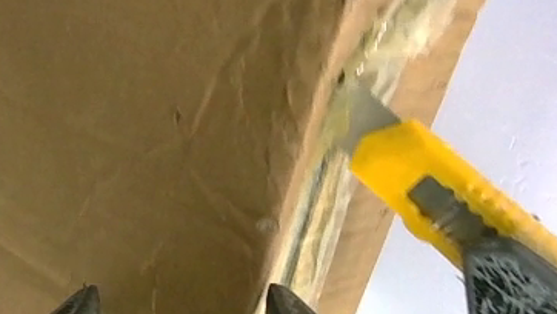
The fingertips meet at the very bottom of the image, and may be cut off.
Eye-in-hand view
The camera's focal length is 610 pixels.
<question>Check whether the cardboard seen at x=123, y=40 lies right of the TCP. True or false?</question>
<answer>False</answer>
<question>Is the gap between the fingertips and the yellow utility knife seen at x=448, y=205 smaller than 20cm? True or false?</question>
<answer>True</answer>
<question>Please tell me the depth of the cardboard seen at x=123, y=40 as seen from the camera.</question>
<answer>12.8cm</answer>
